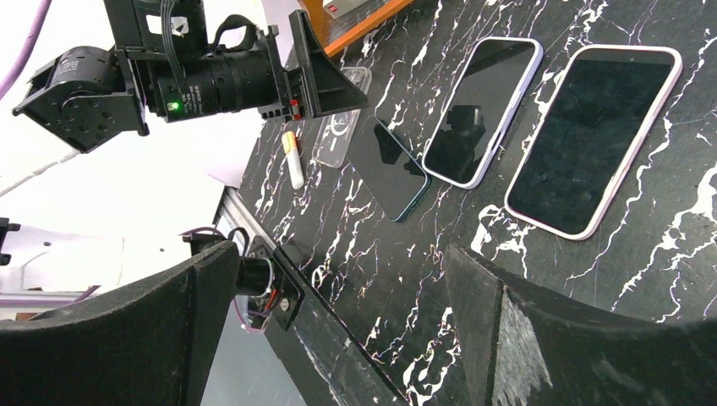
Please tell me the depth of the phone near x=618, y=80 as seen from the camera.
(A) 41.4 centimeters (B) 27.5 centimeters (C) 62.3 centimeters (D) 18.3 centimeters
(B)
I'd like the real length of the phone near x=618, y=80, please.
(A) 15.2 centimeters (B) 4.5 centimeters (C) 8.3 centimeters (D) 2.5 centimeters
(A)
Looking at the phone near x=618, y=80, how wide is it?
(A) 7.6 centimeters (B) 14.9 centimeters
(A)
